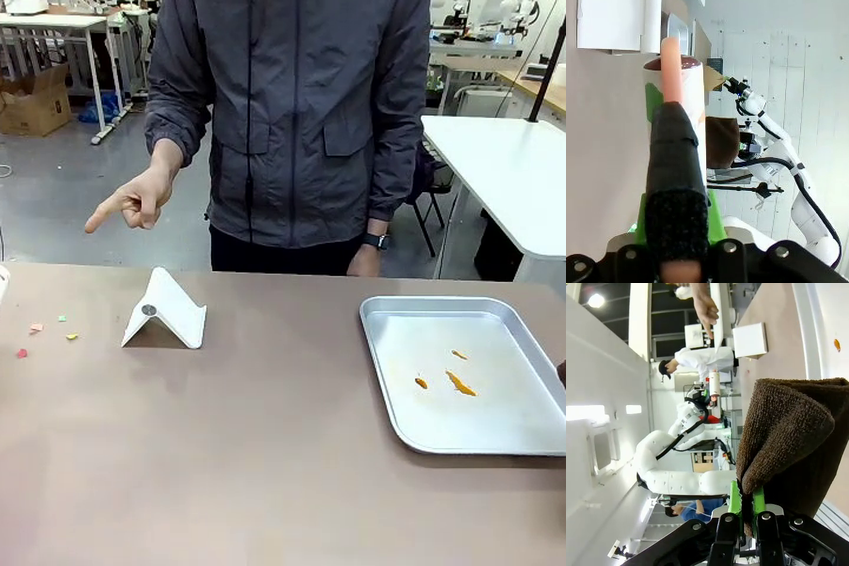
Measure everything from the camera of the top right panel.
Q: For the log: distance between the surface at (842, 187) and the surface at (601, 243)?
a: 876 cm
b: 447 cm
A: b: 447 cm
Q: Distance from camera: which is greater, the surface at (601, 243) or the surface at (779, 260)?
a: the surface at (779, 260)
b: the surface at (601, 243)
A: b: the surface at (601, 243)
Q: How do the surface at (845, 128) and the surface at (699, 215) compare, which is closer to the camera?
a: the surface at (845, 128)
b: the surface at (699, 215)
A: b: the surface at (699, 215)
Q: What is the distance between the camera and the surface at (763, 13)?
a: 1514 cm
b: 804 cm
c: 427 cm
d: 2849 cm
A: c: 427 cm
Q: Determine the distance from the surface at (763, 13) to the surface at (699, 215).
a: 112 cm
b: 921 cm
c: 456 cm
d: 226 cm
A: c: 456 cm
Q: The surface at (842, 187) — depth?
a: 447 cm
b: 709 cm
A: a: 447 cm
